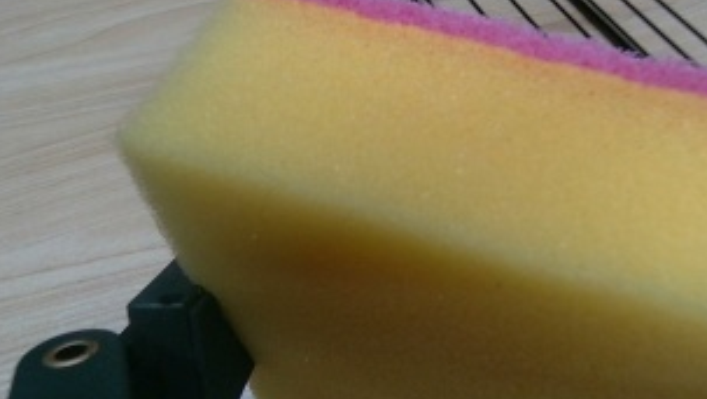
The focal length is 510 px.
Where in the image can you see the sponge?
(537, 283)

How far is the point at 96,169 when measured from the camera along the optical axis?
7.96 inches

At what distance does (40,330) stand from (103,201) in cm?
5.0

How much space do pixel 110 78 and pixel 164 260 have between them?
3.99 inches

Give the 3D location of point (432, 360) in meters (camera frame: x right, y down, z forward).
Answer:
(0.010, 0.020, 0.061)

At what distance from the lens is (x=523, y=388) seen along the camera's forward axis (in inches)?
2.28

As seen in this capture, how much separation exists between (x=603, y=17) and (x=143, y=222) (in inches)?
9.91

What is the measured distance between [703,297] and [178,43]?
25.2cm

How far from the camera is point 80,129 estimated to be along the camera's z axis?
8.45 inches

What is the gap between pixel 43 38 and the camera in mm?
249

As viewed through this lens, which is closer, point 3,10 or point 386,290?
point 386,290

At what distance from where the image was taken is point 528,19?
0.268 meters

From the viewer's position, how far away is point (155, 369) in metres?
0.072

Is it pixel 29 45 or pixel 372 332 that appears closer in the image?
pixel 372 332

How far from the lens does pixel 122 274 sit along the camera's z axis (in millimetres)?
175

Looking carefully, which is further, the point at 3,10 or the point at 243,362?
the point at 3,10

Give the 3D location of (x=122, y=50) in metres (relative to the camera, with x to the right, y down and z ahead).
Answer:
(-0.105, -0.069, 0.245)

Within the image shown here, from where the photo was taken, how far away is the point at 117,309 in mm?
168
